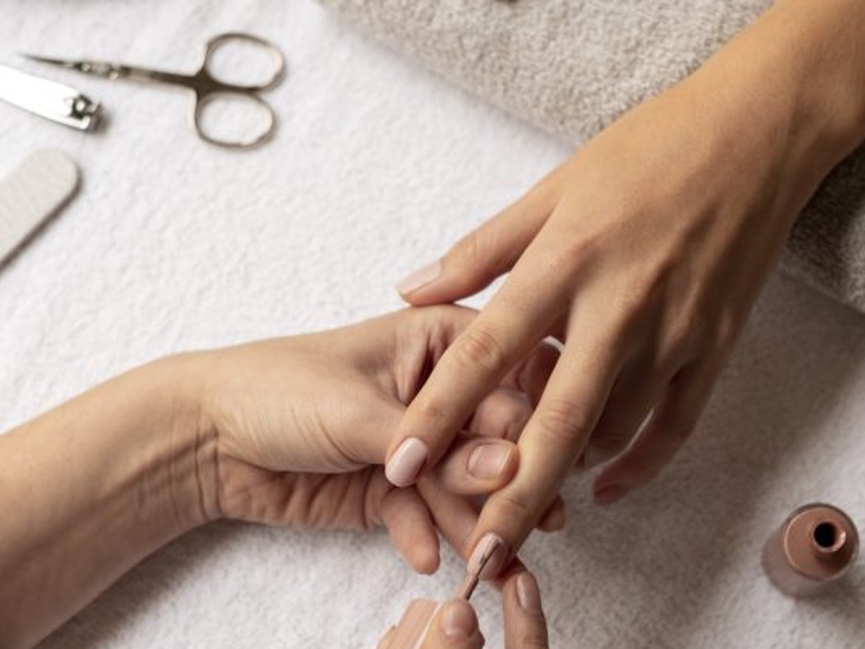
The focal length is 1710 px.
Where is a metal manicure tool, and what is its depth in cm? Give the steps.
Position in the image: (202, 84)
Opposite edges: (24, 55), (269, 107)
Size in pixels = sqrt((269 - 24)**2 + (107 - 55)**2) = 250 px
True size ~ 9.2 cm
Distance = focal length * true size / size in pixels = 1710 * 9.2 / 250 = 62.9 cm
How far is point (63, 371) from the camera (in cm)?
60.1
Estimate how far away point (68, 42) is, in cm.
64.0
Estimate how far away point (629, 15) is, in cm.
59.0
